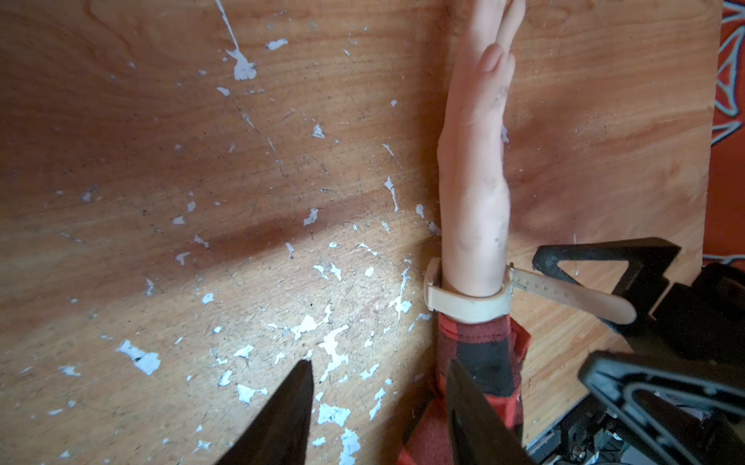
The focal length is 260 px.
- How distant is the watch seen at x=467, y=302 from the gripper fingertips (inches)? A rough figure will do. Answer in JSON.
- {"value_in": 3}
